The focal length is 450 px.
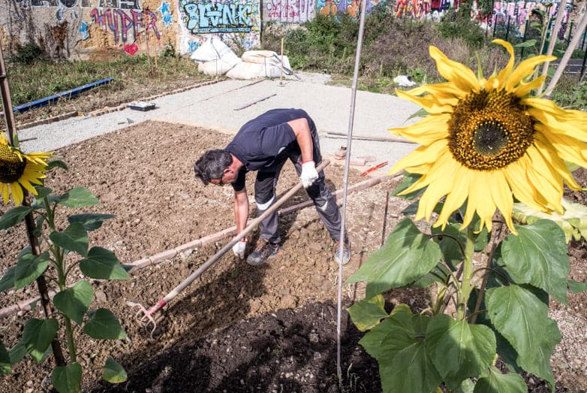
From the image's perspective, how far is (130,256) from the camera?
4.32 m

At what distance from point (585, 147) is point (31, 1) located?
15139mm

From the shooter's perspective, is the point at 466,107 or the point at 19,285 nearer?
the point at 466,107

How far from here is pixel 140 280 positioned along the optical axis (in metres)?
3.92

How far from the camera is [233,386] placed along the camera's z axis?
2.79 meters

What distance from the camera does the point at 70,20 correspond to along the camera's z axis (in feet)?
44.5

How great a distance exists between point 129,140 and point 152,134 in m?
0.45

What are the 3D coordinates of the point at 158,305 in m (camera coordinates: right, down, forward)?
(-1.04, 0.84, 3.44)

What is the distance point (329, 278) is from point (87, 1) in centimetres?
1371

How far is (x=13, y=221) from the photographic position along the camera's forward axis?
1755 mm

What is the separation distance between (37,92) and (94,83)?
139cm

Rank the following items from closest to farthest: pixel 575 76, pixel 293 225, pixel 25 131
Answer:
pixel 293 225
pixel 25 131
pixel 575 76

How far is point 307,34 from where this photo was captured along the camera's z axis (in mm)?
18308

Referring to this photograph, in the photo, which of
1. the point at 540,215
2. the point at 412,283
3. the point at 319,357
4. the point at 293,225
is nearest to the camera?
the point at 412,283

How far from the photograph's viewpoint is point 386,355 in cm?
165

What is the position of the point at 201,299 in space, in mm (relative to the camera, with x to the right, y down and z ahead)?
(-783, 875, 3798)

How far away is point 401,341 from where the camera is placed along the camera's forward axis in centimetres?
168

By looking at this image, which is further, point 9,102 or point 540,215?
point 540,215

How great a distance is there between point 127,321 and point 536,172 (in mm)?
3074

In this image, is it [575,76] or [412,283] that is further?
[575,76]

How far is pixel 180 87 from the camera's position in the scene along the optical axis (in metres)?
11.7

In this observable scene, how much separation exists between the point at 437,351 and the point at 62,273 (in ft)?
5.08

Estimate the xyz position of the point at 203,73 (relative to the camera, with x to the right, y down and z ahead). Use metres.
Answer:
(-2.78, -3.81, 13.86)
